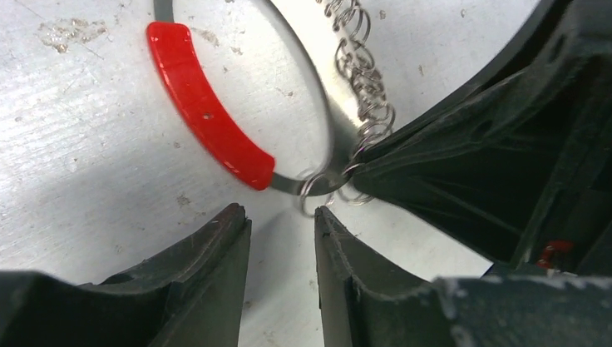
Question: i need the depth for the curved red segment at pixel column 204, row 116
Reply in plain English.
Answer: Depth: 5.9 in.

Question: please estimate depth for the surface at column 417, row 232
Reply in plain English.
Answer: Depth: 8.9 in.

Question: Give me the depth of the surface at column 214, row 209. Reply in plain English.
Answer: That's 6.1 in.

